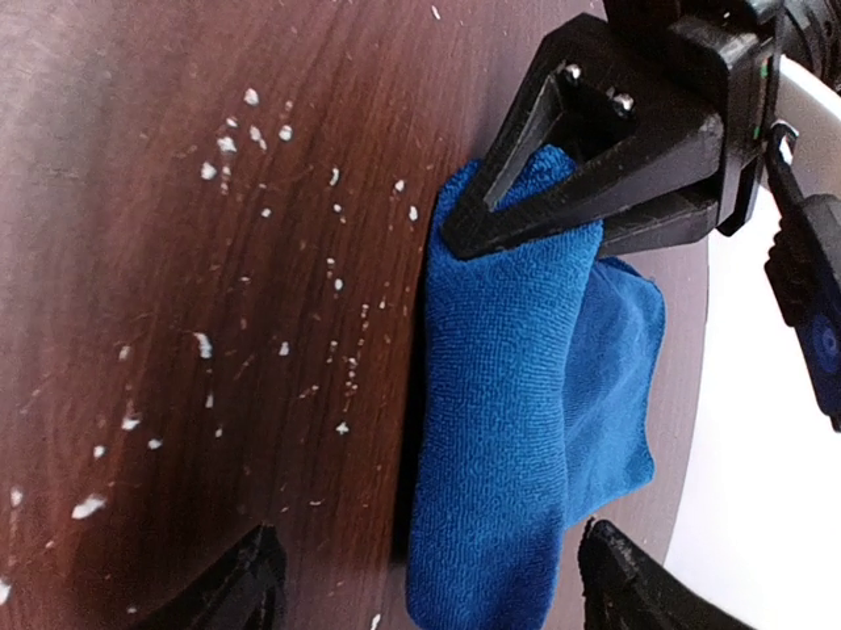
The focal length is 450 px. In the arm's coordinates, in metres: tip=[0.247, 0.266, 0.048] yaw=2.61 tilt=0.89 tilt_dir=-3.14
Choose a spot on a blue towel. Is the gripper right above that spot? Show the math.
Blue towel: at (544, 335)
Going straight down, the gripper lands at: (337, 503)
Gap right in the picture ≈ 0.036 m
Gap up in the picture ≈ 0.048 m
Picture right, in the arm's axes = (cos(yaw), sin(yaw)) = (cos(2.61), sin(2.61)) = (-0.862, 0.507)
Picture up, in the arm's axes = (-sin(yaw), cos(yaw)) = (-0.507, -0.862)
Move = gap right × picture right + gap up × picture up = 0.036 × (-0.862, 0.507) + 0.048 × (-0.507, -0.862) = (-0.055, -0.023) m
Goal = tip + move = (0.247, 0.266) + (-0.055, -0.023) = (0.192, 0.243) m
Distance to move = √((-0.055)² + (-0.023)²) = 0.060 m
Lined up (within 0.02 m)? 0.060 ≥ 0.02, so no
